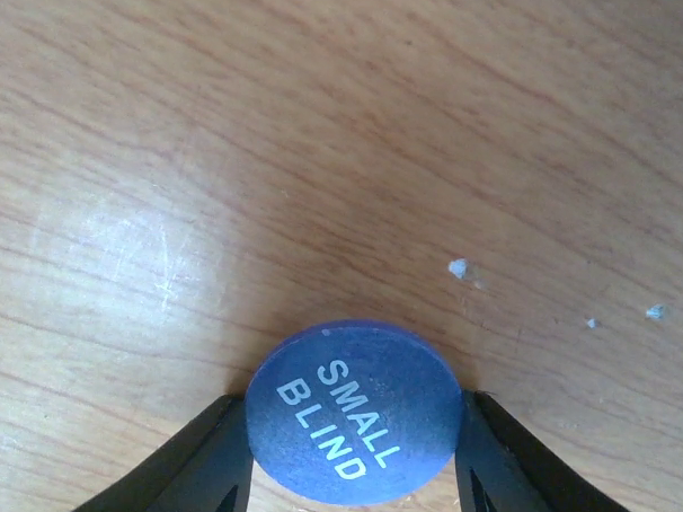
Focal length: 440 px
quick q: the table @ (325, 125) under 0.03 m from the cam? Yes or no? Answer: No
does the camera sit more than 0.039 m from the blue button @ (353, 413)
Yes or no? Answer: Yes
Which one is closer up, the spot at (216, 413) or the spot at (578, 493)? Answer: The spot at (578, 493)
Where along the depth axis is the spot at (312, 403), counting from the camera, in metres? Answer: Roughly 0.086 m
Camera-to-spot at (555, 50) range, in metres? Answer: Roughly 0.071 m
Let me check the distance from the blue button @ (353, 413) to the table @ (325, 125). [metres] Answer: Roughly 0.054 m
